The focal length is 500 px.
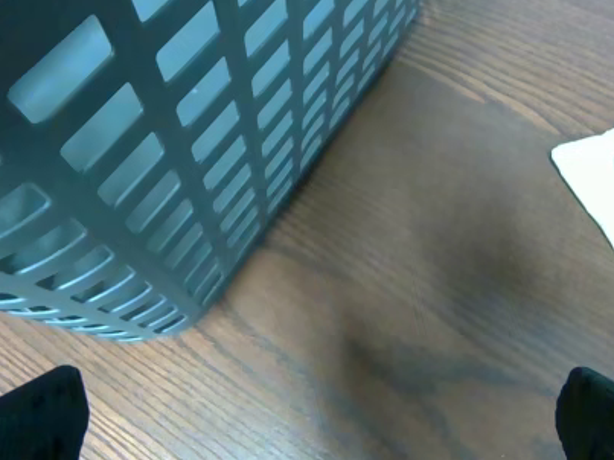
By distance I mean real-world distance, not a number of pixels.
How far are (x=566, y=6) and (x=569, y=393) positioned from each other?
0.438 meters

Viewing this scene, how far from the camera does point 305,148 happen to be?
29.8 centimetres

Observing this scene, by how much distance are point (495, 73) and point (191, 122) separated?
0.310m

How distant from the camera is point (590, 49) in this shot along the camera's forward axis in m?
0.398

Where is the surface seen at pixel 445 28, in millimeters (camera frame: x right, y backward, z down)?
(119, -418, -174)

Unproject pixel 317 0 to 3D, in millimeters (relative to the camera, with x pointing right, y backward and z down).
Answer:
(4, -200, -94)

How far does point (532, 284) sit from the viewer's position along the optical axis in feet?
1.046

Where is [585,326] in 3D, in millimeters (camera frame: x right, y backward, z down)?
(175, -305, 61)

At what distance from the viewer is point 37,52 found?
101mm

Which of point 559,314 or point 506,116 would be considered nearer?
point 559,314

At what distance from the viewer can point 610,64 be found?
39.0 centimetres

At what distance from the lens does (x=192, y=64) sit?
150 millimetres

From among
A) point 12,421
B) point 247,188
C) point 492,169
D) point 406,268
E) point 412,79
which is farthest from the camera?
point 412,79

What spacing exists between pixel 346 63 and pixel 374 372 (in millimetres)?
184

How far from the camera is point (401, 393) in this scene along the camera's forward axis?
297 mm

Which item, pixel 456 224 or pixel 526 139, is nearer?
pixel 456 224

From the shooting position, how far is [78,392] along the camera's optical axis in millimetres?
98

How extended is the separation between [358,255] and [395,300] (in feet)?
0.129

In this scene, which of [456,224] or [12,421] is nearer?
[12,421]

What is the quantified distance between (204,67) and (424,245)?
22.0cm

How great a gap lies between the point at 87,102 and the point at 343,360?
22.9cm

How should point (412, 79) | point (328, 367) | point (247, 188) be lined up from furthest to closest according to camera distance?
1. point (412, 79)
2. point (328, 367)
3. point (247, 188)

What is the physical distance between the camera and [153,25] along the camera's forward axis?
0.415ft
